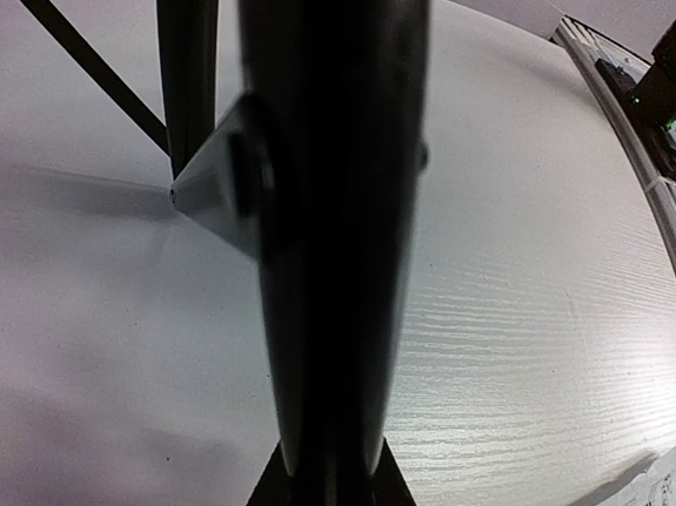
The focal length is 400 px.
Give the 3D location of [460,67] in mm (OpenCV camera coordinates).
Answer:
(108, -162, 315)

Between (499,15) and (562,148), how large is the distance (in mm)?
284

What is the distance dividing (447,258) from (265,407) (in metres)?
0.118

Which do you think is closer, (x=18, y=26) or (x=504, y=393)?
(x=504, y=393)

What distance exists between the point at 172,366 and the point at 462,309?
13.7cm

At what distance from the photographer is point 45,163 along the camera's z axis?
0.178 meters

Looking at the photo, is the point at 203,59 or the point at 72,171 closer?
the point at 203,59

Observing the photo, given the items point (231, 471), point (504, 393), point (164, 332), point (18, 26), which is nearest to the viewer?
point (231, 471)

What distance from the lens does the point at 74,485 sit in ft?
0.370

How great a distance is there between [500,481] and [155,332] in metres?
0.164

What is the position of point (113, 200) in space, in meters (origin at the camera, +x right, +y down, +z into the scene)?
(-0.112, -0.026, 0.178)

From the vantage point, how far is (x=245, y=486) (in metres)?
0.131

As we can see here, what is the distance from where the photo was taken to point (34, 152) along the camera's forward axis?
0.179 metres

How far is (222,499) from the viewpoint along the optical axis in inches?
4.99

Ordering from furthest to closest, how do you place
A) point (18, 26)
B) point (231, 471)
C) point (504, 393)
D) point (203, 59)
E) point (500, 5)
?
1. point (500, 5)
2. point (18, 26)
3. point (504, 393)
4. point (231, 471)
5. point (203, 59)

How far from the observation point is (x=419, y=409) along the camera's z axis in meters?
0.162

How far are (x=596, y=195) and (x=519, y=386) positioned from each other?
0.617 feet

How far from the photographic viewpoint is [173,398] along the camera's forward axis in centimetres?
14.2

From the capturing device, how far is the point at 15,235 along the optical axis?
0.506 feet

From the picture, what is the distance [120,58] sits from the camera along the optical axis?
23.1 centimetres

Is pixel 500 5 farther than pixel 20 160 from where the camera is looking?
Yes

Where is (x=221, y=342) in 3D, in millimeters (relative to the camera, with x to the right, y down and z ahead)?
(-48, 37, 158)

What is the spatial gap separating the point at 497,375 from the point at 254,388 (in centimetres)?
11.4
